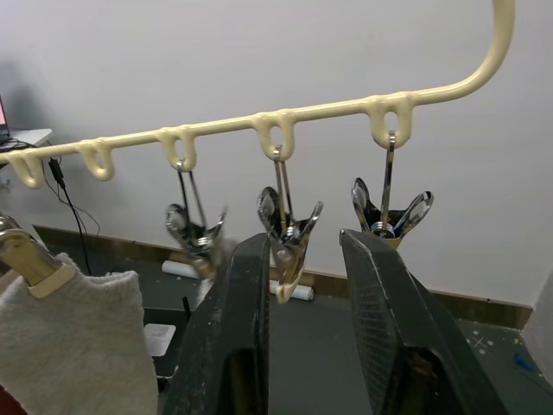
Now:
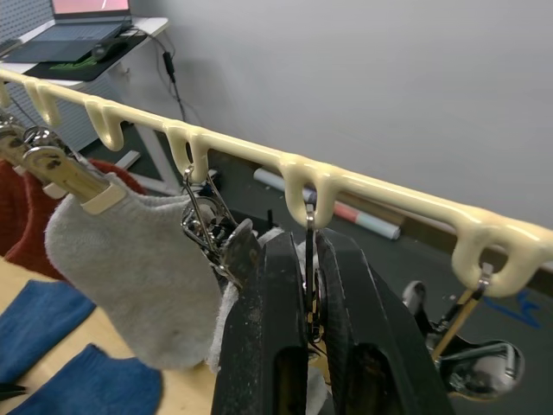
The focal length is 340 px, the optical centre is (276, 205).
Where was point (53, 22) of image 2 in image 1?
out of view
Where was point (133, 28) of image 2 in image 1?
[12, 140]
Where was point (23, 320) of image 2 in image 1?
out of view
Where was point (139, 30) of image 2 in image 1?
[19, 142]
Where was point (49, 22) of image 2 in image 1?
out of view
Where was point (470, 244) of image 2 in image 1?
moved
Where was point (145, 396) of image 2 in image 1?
out of view
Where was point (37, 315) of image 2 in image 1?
out of view
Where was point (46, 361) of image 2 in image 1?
out of view
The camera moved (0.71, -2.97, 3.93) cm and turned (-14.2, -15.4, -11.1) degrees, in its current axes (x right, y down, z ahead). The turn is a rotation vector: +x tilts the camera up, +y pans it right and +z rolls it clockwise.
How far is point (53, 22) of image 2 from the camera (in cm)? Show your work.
Match in image 1: out of view, so can't triangulate
Estimated depth ≈ 114.9 cm
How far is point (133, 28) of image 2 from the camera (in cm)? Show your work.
Match in image 1: (12, 140)
Lens distortion: small
Corrected for the turn = (12, 140) rotated by (14.2, 15.4, 11.1) degrees = (142, 24)
Parallax in x = 142 - 133 = 9 px, too small to triangulate
Estimated depth ≈ 100.6 cm
